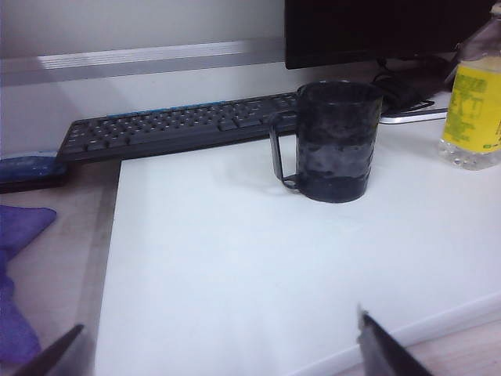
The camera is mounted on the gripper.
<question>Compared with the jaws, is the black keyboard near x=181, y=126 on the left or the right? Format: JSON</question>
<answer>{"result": "left"}</answer>
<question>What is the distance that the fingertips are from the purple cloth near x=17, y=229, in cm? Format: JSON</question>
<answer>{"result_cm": 38.7}</answer>
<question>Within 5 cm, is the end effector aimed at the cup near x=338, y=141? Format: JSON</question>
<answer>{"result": false}</answer>
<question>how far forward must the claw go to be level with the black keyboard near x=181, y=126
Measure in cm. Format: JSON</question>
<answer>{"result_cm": 39.2}</answer>
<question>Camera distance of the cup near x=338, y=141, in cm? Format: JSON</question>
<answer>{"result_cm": 31.2}</answer>
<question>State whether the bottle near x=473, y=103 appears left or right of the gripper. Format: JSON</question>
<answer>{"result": "right"}</answer>
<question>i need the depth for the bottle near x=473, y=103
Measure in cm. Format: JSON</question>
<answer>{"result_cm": 36.3}</answer>
